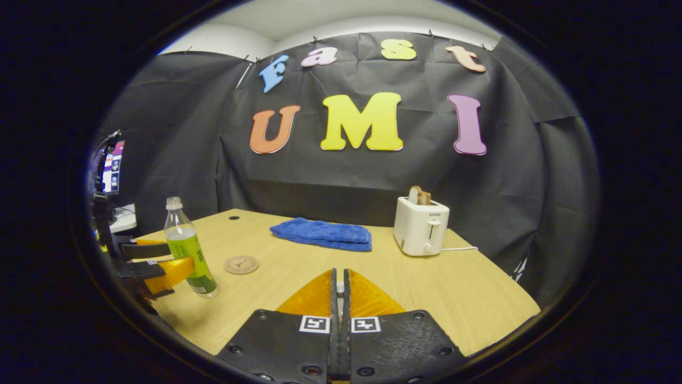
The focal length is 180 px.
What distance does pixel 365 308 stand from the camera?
0.262 feet

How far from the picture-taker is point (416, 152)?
611mm

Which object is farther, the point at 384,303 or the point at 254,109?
the point at 254,109

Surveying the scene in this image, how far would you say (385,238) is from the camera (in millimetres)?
598

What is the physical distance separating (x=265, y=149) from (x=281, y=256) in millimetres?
668

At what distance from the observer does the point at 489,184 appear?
0.512 meters

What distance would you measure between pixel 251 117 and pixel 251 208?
63.8 cm

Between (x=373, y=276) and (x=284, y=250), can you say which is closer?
(x=373, y=276)

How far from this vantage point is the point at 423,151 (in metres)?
0.598

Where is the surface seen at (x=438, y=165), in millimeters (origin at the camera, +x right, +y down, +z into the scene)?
(381, -121, 586)

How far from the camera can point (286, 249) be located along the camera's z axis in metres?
0.474

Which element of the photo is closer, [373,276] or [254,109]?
[373,276]

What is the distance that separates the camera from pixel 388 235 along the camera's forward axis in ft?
2.055

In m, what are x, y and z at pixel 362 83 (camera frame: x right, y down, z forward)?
(0.099, -0.594, 0.661)

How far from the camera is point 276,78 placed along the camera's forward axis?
2.676ft

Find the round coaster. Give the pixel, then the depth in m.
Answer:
(241, 264), 0.341 m

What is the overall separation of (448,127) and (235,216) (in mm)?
1081

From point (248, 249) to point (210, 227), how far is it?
0.306 m
